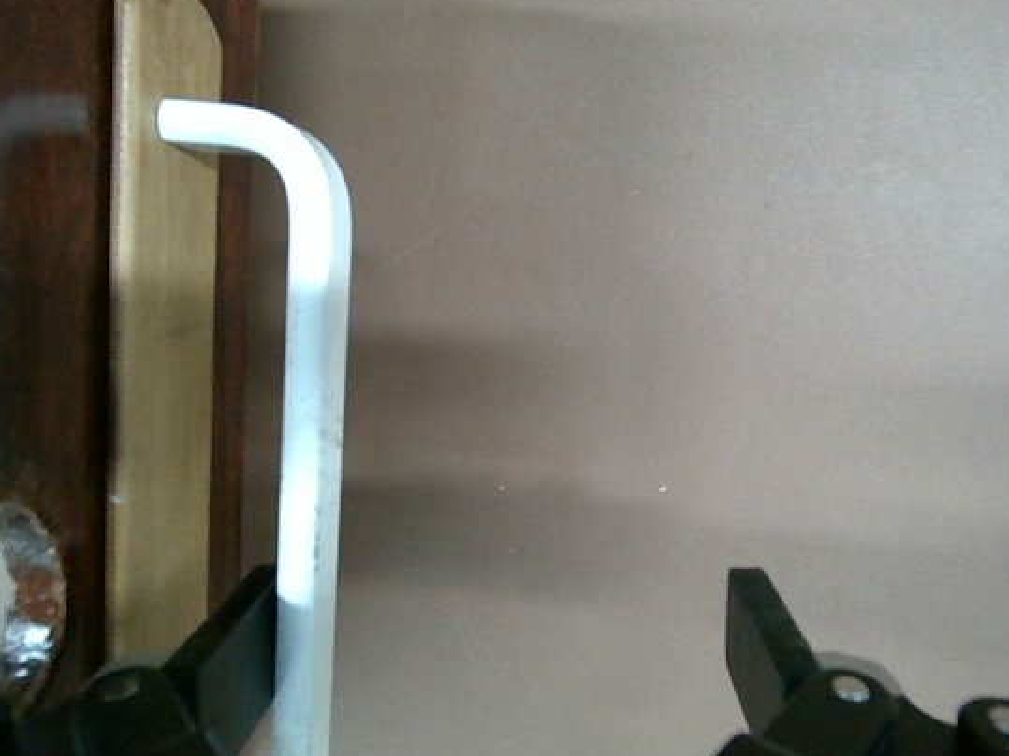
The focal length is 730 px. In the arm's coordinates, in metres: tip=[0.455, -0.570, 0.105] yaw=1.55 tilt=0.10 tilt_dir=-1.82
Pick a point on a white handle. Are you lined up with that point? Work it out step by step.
White handle: pixel (315, 446)
Where the gripper would land: (563, 482)
Gap right in the image: about -0.029 m
Gap up in the image: about 0.045 m
Image right, in the arm's axes = (cos(yaw), sin(yaw)) = (cos(1.55), sin(1.55)) = (0.021, 1.000)
Image up, in the arm's axes = (-sin(yaw), cos(yaw)) = (-1.000, 0.021)
Move = gap right * image right + gap up * image up = -0.029 * (0.021, 1.000) + 0.045 * (-1.000, 0.021) = (-0.046, -0.028) m
Target = tip + move = (0.455, -0.570) + (-0.046, -0.028) = (0.409, -0.598) m
Length of the move = sqrt((-0.046)^2 + (-0.028)^2) = 0.054 m
Lined up (within 0.02 m)? 0.054 >= 0.02, so no
